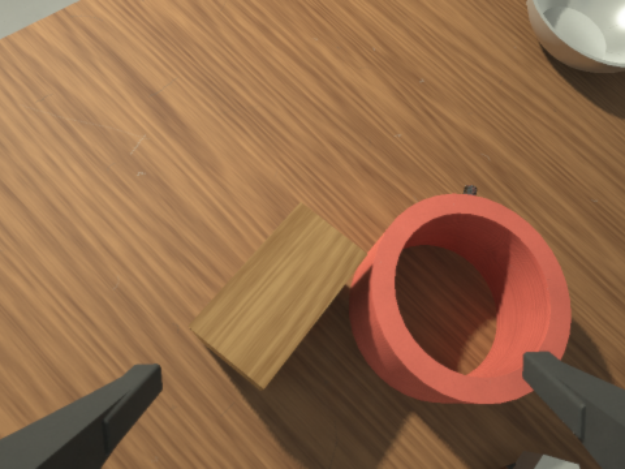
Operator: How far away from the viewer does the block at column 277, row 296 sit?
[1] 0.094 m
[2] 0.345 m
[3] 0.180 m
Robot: 3
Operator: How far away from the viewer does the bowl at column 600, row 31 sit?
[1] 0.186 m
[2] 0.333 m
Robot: 2
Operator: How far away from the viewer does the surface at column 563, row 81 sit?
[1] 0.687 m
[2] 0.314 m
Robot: 2
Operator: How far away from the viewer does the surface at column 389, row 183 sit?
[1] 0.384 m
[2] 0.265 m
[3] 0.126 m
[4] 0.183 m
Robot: 2
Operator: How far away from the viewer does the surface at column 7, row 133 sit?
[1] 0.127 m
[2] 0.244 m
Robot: 2
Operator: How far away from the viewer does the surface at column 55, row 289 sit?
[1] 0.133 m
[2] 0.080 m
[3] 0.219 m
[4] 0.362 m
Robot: 3
